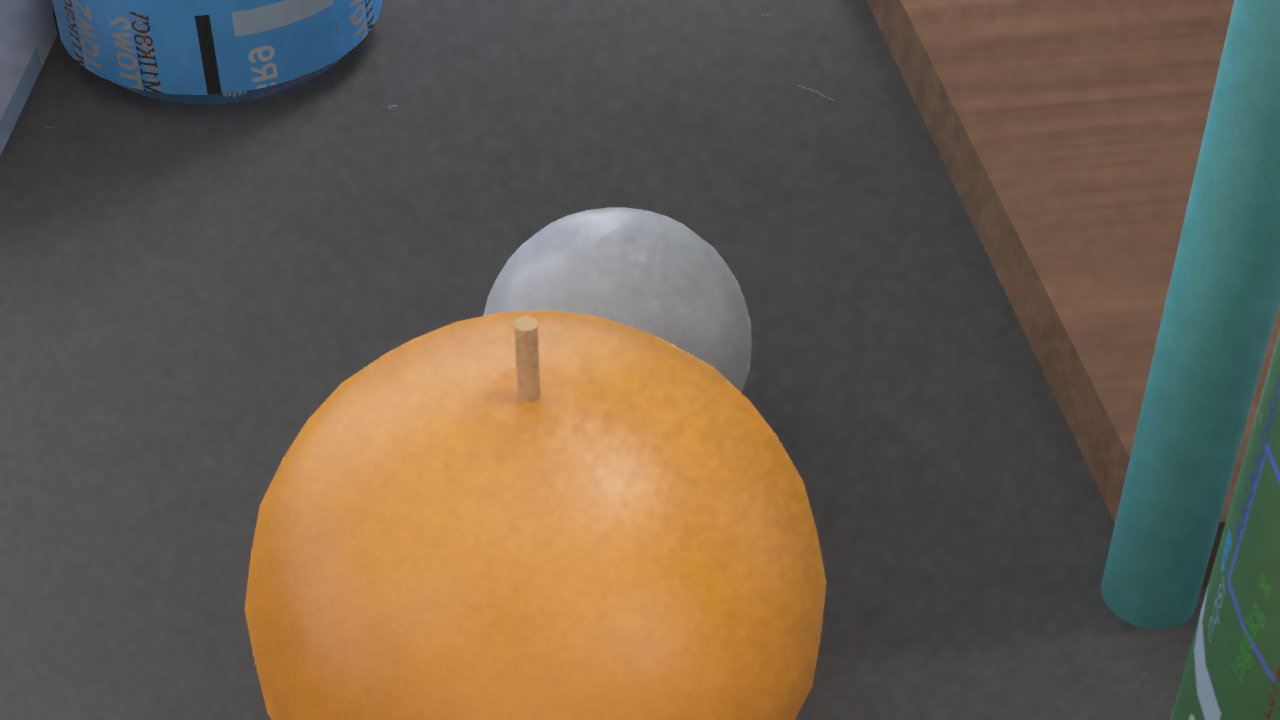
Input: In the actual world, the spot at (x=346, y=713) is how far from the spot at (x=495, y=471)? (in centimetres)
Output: 3.0 centimetres.
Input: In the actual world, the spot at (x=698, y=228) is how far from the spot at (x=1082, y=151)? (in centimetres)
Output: 6.7 centimetres.
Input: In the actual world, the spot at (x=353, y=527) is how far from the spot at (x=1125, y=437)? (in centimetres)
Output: 12.5 centimetres.
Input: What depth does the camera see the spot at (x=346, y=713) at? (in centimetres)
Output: 21.0 centimetres.
